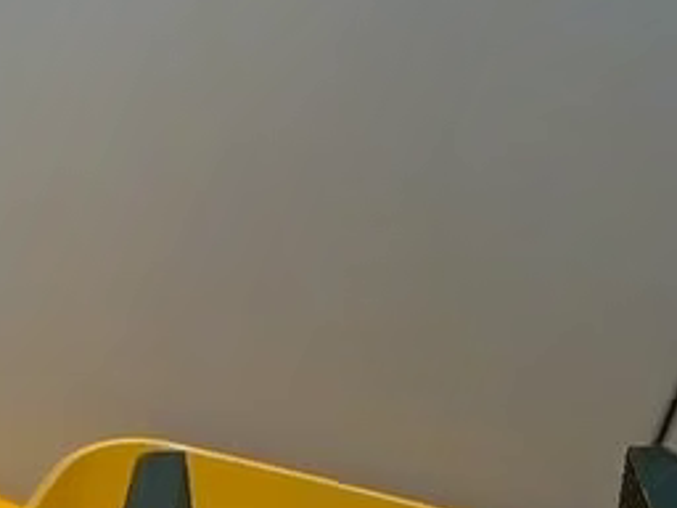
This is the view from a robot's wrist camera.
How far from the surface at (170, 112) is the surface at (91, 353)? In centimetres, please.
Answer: 9.7 cm
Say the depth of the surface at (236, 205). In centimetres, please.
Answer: 34.4 cm
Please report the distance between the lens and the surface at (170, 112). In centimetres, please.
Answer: 33.4 cm
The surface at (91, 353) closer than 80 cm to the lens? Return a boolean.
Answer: True
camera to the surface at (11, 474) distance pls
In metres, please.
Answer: 0.401 m
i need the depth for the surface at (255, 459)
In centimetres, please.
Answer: 38.3 cm
